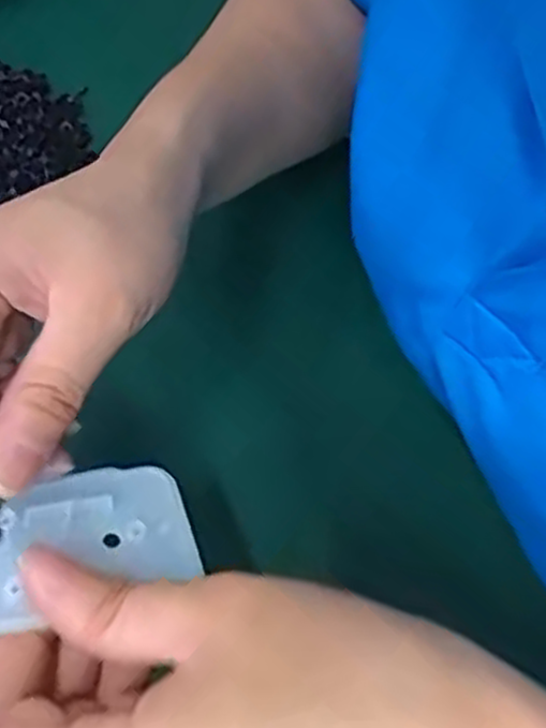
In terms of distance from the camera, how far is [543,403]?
0.748 feet

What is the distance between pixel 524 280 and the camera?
0.702ft

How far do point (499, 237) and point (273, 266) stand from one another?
0.459 ft

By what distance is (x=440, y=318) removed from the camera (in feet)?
0.80

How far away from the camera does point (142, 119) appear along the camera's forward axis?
268mm

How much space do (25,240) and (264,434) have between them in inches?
5.73

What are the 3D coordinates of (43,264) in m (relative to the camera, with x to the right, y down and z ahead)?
(-0.064, -0.028, 0.224)

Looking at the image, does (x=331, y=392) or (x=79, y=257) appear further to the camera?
(x=331, y=392)

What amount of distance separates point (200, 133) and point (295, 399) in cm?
12.3

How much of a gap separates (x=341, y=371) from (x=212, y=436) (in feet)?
0.20

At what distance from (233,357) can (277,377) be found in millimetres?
20

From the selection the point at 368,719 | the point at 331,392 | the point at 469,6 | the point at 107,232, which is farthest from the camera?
the point at 331,392

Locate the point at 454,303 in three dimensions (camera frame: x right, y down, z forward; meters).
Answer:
(0.050, -0.017, 0.238)

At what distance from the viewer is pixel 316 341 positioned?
0.35 m

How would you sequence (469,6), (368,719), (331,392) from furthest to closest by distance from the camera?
1. (331,392)
2. (469,6)
3. (368,719)

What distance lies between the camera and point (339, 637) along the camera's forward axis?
0.19m

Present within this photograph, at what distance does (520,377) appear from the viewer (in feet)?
0.76

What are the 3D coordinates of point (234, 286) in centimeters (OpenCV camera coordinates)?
(-1.6, -3.2, 34.0)

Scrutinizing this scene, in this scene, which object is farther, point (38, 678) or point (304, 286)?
point (304, 286)

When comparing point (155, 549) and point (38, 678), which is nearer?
point (38, 678)

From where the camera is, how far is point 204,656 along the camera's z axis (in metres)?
0.19

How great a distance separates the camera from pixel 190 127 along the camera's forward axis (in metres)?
0.27
